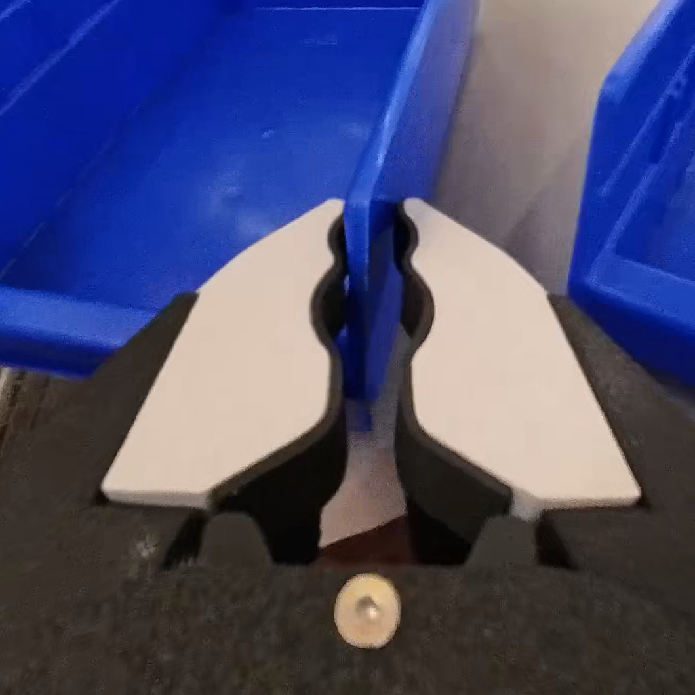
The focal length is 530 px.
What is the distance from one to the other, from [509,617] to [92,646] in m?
0.04

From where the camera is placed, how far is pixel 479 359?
0.270 ft

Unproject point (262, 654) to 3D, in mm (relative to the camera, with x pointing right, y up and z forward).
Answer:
(-7, -25, 53)

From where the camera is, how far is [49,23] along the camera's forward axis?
9.17 inches

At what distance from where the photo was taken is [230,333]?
0.289 ft

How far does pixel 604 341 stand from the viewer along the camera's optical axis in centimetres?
8.4

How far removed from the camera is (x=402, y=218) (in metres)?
0.11

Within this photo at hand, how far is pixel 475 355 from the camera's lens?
0.08 meters

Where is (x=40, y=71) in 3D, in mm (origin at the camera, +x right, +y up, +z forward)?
(-144, 132, 235)

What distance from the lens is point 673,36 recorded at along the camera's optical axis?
116 millimetres

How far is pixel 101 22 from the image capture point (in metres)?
0.25

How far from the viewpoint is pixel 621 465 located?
0.226 ft

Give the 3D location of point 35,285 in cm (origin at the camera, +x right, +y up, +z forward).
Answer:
(-13.7, 3.2, 24.1)
